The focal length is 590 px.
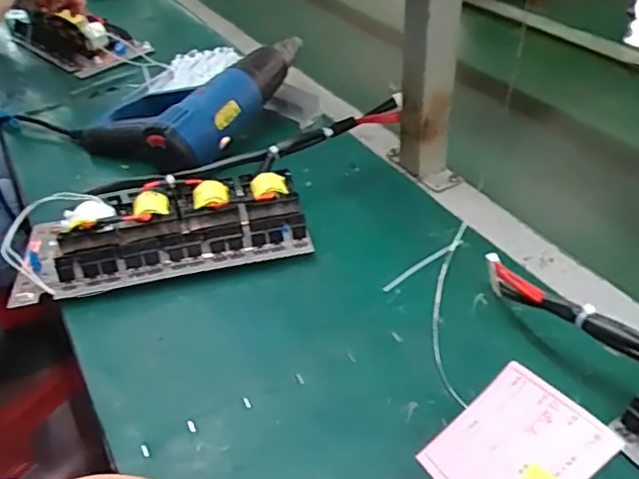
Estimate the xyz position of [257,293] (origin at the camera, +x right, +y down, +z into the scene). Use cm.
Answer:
(-5.9, 5.1, 56.3)

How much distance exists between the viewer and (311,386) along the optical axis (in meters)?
0.476

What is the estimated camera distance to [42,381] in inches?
49.52

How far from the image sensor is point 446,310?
1.727 ft

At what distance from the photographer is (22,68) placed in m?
0.983

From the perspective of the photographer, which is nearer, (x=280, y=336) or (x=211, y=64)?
(x=280, y=336)

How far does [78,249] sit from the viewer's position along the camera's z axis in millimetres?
579

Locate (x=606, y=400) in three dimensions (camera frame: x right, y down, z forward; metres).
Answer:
(0.222, 0.125, 0.459)

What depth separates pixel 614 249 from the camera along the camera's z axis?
0.626 m

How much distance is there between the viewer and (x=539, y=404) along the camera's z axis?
34.2 centimetres

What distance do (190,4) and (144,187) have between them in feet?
2.054

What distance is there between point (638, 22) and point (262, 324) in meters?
1.125

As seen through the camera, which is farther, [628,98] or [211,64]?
[211,64]

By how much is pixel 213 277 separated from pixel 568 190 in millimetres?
413

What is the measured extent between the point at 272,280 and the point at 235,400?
0.461ft

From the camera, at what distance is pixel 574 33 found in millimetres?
984

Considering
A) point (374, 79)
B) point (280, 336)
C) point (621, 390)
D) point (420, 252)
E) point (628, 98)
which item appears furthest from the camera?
point (374, 79)

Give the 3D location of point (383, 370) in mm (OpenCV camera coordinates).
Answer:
(53, 107, 486)

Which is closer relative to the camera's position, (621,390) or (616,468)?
(616,468)

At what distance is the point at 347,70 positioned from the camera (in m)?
1.232

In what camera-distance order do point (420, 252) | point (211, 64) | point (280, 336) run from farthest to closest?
point (211, 64) > point (420, 252) > point (280, 336)

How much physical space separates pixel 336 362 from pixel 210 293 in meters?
0.145

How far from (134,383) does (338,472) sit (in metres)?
0.178
